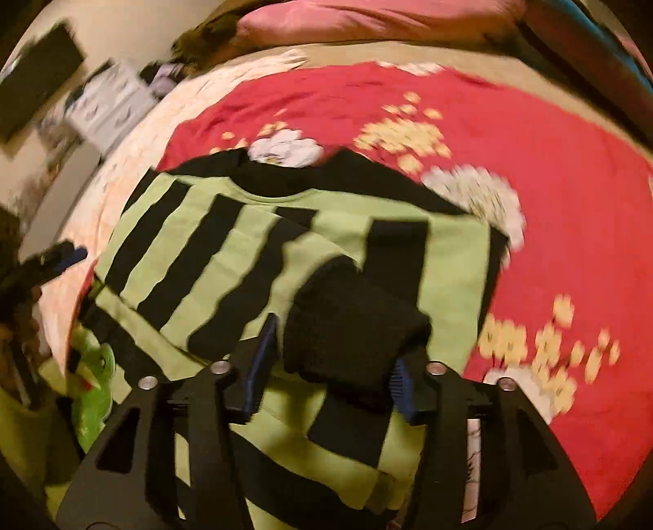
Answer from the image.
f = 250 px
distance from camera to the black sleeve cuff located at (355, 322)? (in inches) 4 inches
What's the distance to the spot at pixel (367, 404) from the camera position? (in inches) 5 inches
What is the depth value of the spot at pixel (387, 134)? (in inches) 9 inches
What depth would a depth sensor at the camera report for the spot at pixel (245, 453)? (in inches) 5 inches
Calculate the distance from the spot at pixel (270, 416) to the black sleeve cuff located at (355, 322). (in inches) 4 inches
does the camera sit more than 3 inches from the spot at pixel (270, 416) yes
